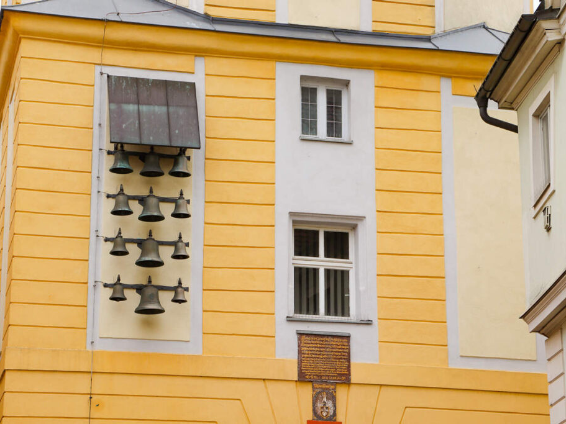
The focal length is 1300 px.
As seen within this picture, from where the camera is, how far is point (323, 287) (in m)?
21.5

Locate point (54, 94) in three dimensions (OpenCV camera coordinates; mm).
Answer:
(-3724, -1912, 21119)

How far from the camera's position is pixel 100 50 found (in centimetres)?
2154

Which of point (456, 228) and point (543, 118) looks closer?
point (543, 118)

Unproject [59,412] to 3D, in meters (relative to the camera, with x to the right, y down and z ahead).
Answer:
(-3.39, 3.04, 19.65)

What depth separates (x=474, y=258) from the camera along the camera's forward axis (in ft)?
71.8

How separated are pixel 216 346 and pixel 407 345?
318 cm

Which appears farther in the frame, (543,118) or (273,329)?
(273,329)

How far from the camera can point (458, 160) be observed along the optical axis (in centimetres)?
2241

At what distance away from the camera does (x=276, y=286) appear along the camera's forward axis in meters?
21.1

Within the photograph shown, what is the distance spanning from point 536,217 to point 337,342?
4.98 meters

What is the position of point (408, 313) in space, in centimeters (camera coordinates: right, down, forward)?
(207, 168, 2142)

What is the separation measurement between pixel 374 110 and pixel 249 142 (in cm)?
233

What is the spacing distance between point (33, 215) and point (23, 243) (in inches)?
19.4

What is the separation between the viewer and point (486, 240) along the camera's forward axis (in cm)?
2202

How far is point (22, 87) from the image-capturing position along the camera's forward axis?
21.0m

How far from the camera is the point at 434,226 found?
865 inches

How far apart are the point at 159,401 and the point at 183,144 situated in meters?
4.08

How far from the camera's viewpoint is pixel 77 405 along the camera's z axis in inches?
778

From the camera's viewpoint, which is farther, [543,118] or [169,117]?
[169,117]

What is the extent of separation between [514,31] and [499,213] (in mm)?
5821
